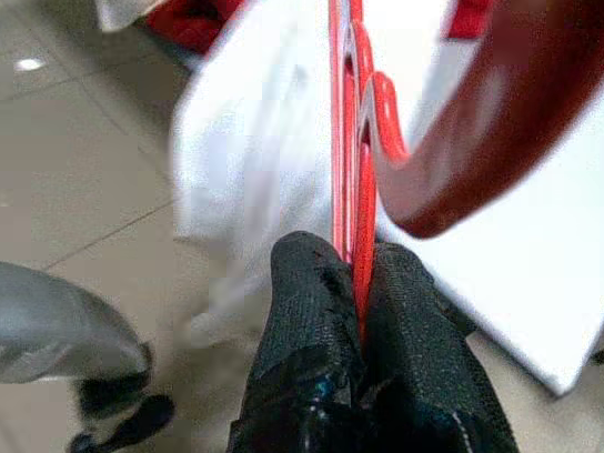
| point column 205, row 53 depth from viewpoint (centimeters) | 40 |
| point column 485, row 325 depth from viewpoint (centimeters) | 31 |
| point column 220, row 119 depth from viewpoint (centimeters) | 36 |
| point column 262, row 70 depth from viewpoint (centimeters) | 34 |
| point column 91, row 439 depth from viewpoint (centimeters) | 75 |
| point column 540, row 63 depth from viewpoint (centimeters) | 5 |
